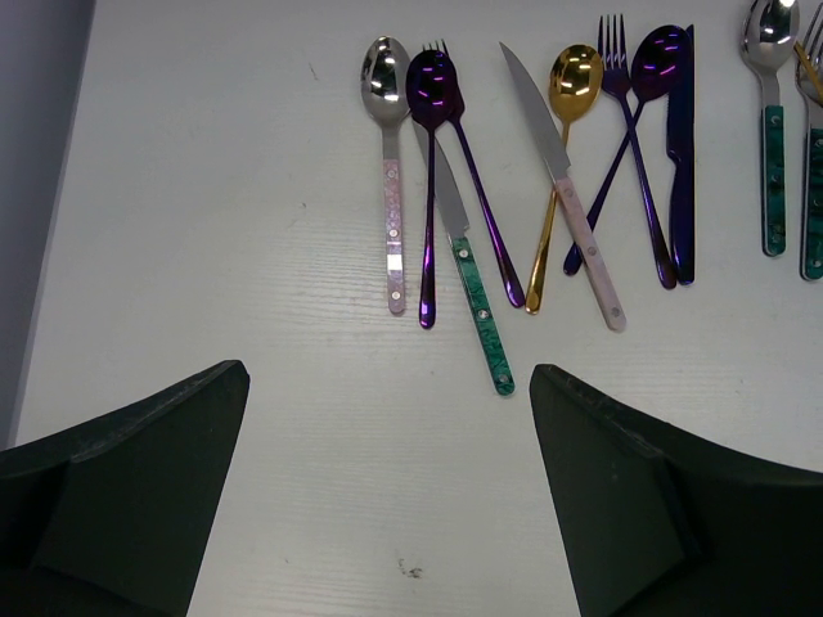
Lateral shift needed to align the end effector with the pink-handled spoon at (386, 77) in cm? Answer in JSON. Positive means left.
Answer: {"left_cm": 1.1}
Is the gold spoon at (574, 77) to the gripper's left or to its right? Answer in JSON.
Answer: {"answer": "right"}
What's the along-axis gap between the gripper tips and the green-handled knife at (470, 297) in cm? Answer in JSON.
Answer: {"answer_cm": 15.3}
